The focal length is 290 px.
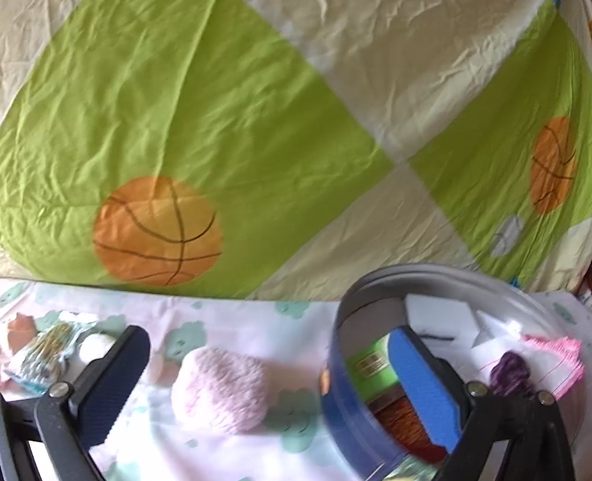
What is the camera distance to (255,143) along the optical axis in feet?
0.778

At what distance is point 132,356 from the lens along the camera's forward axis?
0.280 ft

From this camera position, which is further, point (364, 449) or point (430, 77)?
point (430, 77)

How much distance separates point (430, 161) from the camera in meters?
0.281

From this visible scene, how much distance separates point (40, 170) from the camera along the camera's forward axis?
0.208 metres

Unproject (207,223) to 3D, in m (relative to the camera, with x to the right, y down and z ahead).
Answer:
(-0.087, -0.017, 0.271)

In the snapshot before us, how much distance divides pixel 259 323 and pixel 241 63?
25.7cm

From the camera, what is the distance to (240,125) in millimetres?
227

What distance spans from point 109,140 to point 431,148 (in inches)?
12.66

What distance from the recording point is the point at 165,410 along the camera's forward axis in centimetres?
18.2

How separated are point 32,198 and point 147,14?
0.773 ft

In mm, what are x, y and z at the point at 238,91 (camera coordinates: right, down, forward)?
(-46, -126, 214)

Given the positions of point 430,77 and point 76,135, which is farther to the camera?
point 430,77

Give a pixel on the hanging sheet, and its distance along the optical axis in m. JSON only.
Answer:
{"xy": [201, 82], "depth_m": 0.206}

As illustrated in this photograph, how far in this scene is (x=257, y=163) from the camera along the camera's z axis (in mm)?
247

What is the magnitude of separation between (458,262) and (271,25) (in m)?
0.360

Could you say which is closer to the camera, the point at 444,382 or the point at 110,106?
the point at 444,382

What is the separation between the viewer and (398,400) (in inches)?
6.92
